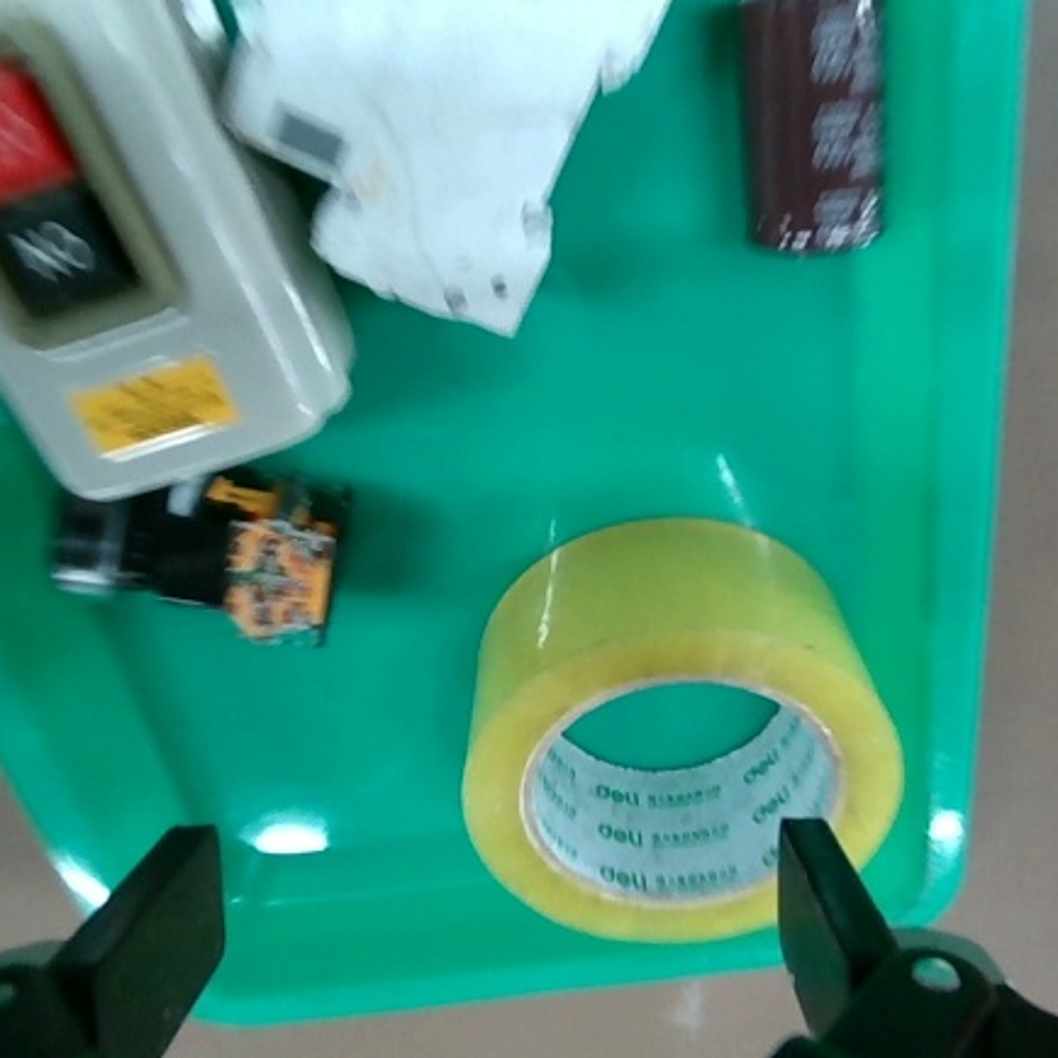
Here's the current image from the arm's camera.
Along the camera's viewing axis, the green tray is 23.5 cm out.
The depth of the tape is 26.9 cm.
A grasp on the tape requires a jaw opening of about 10.2 cm.
